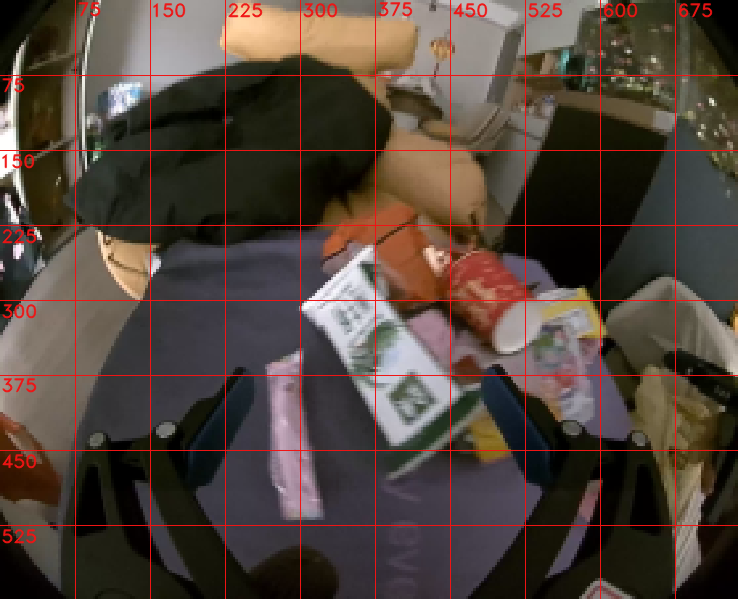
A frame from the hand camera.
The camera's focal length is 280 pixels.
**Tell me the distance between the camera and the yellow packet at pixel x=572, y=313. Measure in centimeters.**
24.6 cm.

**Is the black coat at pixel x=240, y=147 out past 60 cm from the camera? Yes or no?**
No.

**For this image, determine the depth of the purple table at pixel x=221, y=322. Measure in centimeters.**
23.0 cm.

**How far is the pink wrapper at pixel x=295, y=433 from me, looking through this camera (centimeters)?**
15.2 cm.

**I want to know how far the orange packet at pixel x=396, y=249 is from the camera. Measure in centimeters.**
28.5 cm.

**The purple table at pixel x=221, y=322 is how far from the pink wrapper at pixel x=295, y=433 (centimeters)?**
13.1 cm.

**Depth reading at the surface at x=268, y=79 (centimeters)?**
45.3 cm.

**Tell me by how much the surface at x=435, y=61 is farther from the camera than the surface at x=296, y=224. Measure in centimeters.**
251.8 cm.

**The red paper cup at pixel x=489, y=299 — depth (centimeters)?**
20.9 cm.

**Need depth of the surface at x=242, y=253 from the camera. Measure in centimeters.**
30.4 cm.

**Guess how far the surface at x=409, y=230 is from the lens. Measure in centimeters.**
31.3 cm.

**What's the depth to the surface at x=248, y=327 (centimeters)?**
23.3 cm.

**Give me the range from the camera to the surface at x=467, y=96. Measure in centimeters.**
309.9 cm.

